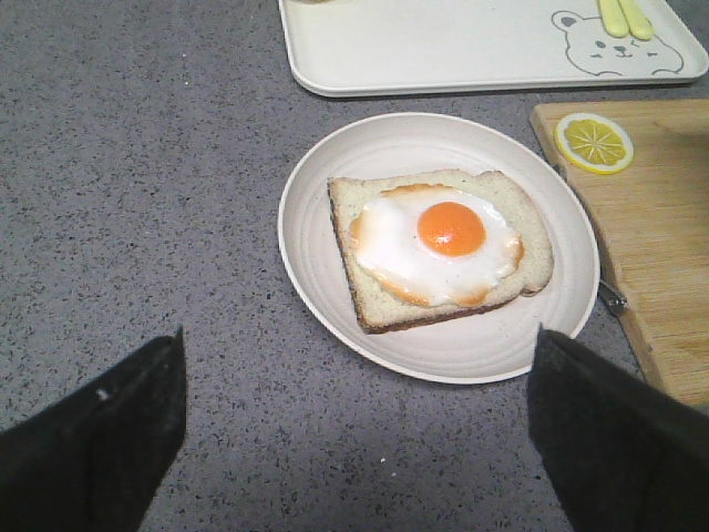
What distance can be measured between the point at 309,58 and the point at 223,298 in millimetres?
225

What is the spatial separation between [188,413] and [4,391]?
9.3 centimetres

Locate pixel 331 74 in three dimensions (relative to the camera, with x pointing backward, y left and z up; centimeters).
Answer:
(-43.7, 1.9, 13.4)

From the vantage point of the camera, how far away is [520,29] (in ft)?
1.625

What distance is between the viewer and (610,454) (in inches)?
3.16

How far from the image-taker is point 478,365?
30.6 centimetres

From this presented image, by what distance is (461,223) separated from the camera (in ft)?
1.091

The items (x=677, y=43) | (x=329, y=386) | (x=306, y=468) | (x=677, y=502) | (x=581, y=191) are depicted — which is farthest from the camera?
(x=677, y=43)

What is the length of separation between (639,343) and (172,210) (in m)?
0.298

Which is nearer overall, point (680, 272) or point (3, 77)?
point (680, 272)

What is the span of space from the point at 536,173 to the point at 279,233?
18.1 cm

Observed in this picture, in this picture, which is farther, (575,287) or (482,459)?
(575,287)

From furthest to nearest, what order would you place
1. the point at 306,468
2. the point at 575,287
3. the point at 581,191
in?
the point at 581,191
the point at 575,287
the point at 306,468

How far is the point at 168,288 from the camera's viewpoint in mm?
318

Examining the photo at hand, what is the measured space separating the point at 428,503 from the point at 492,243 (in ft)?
0.496

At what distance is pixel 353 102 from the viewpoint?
1.388 ft

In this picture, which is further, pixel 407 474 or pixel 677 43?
pixel 677 43

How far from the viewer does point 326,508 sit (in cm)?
26.4

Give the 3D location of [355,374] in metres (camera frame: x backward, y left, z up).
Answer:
(-0.303, 0.000, -0.074)

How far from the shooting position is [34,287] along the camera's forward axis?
30.9cm

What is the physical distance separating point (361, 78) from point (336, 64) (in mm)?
25

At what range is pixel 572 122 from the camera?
41.4 cm

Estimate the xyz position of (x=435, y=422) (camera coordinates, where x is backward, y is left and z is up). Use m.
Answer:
(-0.293, -0.043, -0.098)
